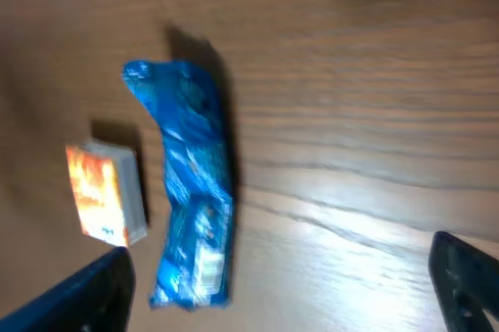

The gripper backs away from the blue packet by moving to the right.
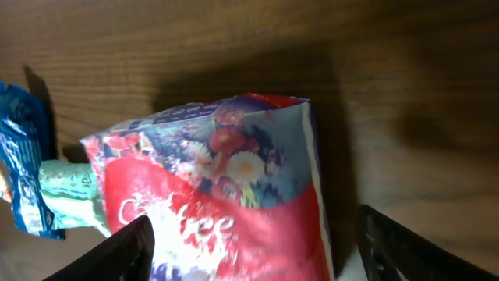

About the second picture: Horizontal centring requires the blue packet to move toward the right.
